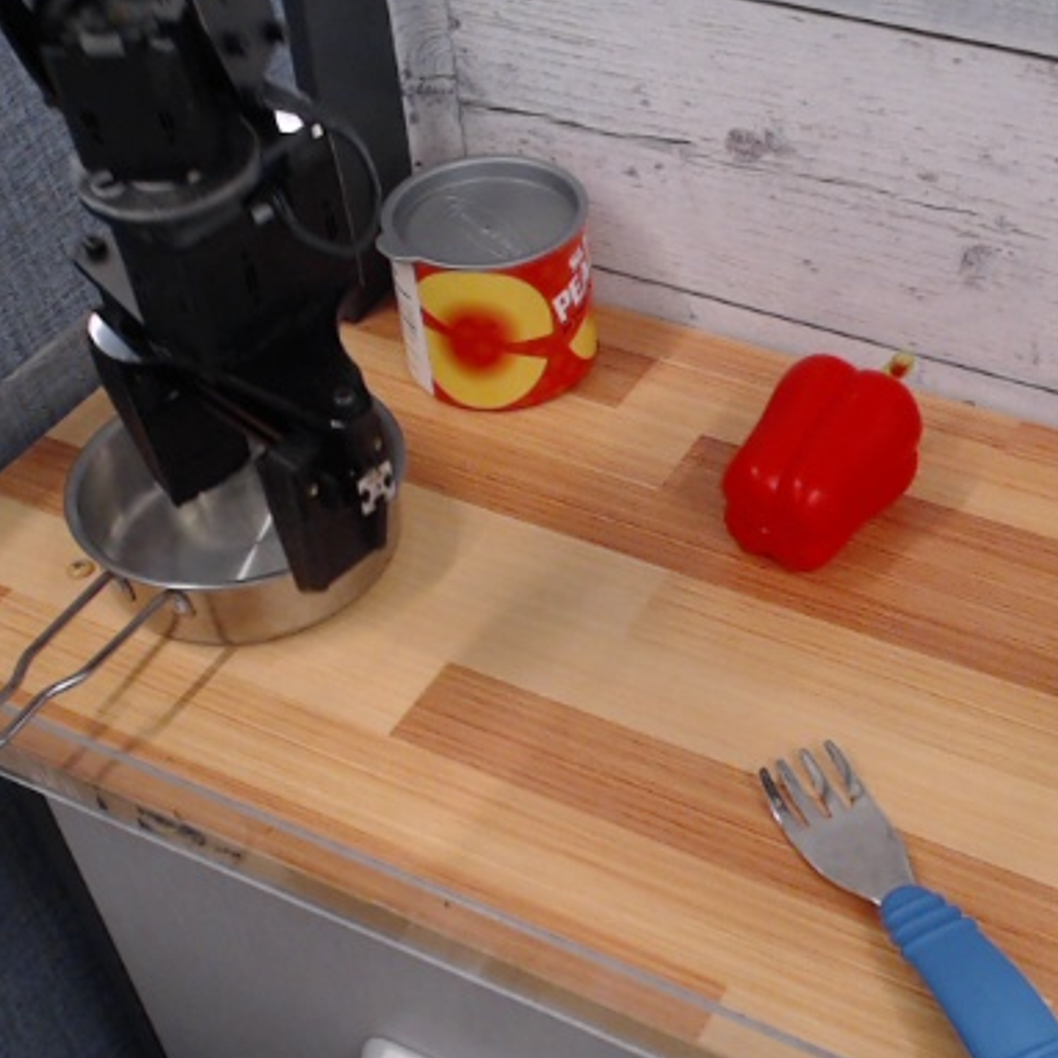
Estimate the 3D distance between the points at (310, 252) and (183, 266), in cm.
3.5
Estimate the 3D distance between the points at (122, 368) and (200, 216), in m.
0.078
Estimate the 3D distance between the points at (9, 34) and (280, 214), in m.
0.067
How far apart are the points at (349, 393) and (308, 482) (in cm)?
2.4
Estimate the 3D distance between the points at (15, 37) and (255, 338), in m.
0.083
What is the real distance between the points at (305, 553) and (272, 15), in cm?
12.5
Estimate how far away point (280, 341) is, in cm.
39.1
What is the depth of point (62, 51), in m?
0.332
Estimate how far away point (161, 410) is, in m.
0.435
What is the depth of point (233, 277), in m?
0.376
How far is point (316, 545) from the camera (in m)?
0.406
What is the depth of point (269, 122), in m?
0.374
